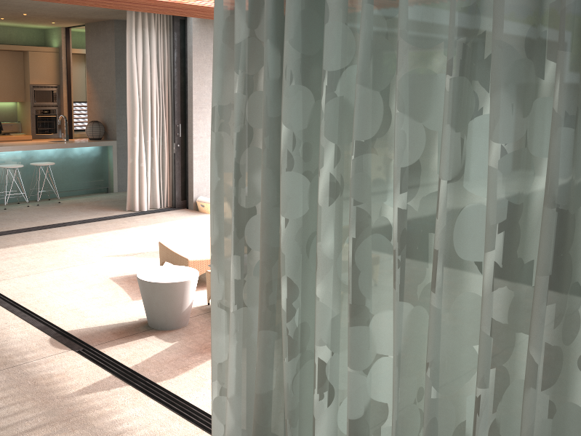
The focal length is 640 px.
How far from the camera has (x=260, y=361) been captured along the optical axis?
2530 mm

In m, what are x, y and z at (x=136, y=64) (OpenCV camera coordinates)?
(-2.21, -2.20, 9.01)

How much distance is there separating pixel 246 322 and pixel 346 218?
0.68 metres

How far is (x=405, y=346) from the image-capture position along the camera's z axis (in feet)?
6.68

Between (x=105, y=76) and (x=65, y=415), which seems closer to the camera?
(x=65, y=415)

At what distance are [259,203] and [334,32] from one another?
79 centimetres

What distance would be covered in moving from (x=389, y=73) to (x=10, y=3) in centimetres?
816

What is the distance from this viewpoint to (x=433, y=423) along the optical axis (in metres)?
2.00

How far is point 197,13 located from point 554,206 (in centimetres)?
728

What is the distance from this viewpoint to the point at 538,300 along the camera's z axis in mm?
1704

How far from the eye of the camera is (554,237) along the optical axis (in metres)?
1.65

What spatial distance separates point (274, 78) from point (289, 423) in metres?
1.27

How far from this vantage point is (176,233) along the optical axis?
8.09 metres

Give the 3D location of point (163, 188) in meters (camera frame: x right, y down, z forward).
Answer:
(-1.93, -0.45, 9.67)

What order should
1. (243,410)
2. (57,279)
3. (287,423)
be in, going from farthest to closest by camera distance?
(57,279), (243,410), (287,423)

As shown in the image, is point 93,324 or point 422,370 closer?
point 422,370

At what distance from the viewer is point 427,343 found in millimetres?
2133

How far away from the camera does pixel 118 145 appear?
11.0 m

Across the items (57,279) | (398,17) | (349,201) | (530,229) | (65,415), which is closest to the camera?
(530,229)

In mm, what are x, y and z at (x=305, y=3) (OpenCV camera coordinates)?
(53, -732, 2155)

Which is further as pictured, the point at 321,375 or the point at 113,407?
the point at 113,407

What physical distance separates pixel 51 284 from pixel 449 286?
4782mm

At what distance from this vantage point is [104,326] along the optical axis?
489 cm
